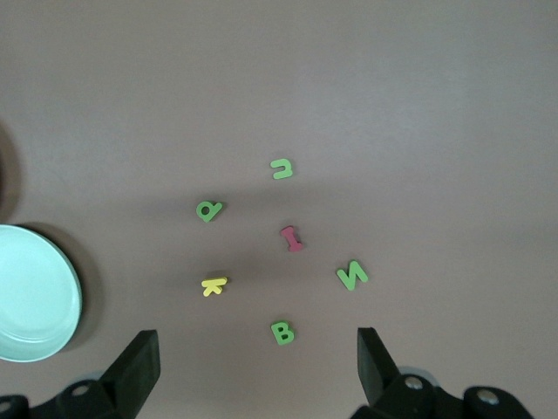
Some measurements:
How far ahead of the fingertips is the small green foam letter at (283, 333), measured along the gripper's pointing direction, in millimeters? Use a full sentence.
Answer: Depth-wise, along the approach, the small green foam letter at (283, 333) lies in front of the fingers by 274 mm.
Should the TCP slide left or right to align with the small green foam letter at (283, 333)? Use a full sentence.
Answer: Relative to my fingers, the small green foam letter at (283, 333) is on my right.
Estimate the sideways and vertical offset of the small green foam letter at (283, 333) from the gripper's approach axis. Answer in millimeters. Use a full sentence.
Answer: It's 17 mm right and 138 mm down in the gripper's frame.
